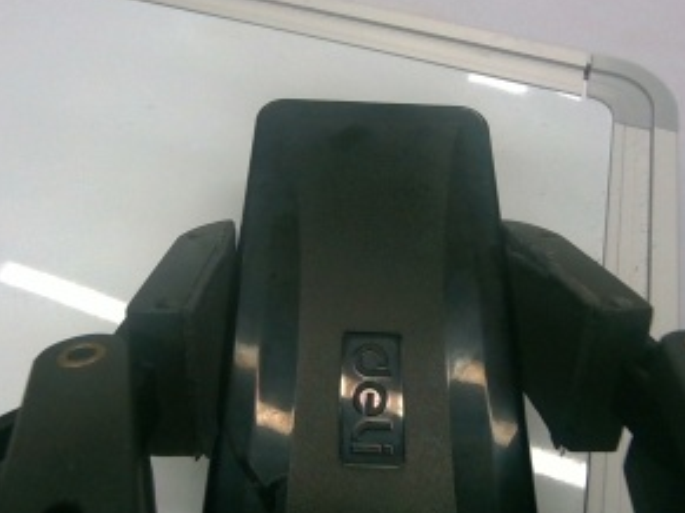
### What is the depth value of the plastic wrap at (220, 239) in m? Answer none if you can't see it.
none

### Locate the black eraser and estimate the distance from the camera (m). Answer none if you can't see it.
(373, 311), 0.083 m

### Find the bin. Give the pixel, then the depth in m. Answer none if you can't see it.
none

